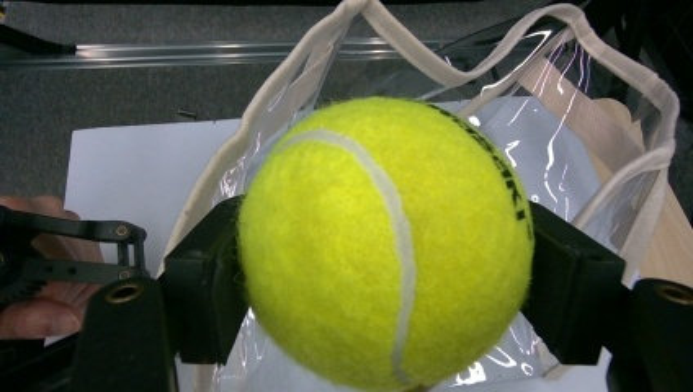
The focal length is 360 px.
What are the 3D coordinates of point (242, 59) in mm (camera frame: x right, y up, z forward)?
(-342, 452, 1176)

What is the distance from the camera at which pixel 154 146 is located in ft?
1.070

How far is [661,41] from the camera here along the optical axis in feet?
3.887

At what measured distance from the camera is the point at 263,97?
12.8cm

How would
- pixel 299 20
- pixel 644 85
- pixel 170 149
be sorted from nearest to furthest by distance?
pixel 644 85
pixel 170 149
pixel 299 20

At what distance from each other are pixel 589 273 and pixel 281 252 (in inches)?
2.31

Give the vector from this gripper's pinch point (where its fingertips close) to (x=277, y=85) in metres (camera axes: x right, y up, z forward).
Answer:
(-0.035, 0.048, 0.023)

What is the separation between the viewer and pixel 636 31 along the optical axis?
1.071 meters

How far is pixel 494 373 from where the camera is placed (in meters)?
0.279

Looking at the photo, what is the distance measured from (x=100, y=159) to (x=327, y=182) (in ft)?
1.106

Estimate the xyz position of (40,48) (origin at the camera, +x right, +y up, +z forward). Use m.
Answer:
(-0.903, 0.436, 1.043)

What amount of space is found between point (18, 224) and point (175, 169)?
15.8 cm

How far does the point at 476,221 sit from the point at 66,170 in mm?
1238

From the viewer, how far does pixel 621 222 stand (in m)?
0.187

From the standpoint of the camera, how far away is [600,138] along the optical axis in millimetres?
266

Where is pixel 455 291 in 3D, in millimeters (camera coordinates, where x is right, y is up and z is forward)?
(19, -17, 62)

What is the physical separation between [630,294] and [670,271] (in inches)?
14.95

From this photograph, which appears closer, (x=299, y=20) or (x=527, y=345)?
(x=527, y=345)

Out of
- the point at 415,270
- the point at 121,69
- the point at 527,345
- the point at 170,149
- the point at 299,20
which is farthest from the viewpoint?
the point at 299,20

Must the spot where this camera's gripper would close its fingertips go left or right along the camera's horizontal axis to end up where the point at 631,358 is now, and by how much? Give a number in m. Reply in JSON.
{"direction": "right", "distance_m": 0.042}

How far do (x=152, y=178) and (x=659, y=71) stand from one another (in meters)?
1.618

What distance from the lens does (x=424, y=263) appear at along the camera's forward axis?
0.198ft

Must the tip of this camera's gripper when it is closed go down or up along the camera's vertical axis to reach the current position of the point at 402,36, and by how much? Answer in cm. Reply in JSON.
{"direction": "up", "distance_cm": 8.4}

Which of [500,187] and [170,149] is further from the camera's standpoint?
[170,149]

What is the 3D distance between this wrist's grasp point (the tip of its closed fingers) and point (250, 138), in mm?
51

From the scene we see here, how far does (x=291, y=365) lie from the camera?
0.894 feet

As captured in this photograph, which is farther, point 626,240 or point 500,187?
point 626,240
